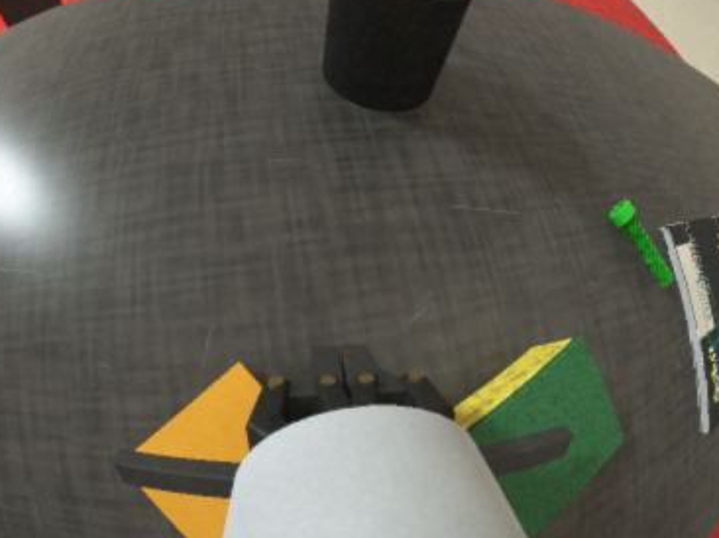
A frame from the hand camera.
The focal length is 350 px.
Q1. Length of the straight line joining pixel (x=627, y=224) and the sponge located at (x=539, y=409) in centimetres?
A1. 15.6 centimeters

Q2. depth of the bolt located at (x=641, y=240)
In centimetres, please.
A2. 18.5 centimeters

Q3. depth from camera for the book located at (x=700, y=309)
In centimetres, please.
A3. 18.6 centimeters

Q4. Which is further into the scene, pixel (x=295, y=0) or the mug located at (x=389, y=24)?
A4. Pixel (x=295, y=0)

